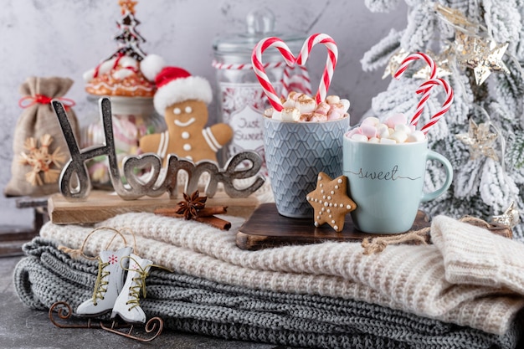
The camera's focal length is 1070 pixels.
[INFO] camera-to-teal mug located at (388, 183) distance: 1.03 m
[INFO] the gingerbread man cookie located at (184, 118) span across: 0.09 m
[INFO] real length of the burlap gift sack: 0.15 m
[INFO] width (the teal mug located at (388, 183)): 0.11 m
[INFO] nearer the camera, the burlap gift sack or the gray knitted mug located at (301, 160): The gray knitted mug
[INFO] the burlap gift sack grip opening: 0.08 m
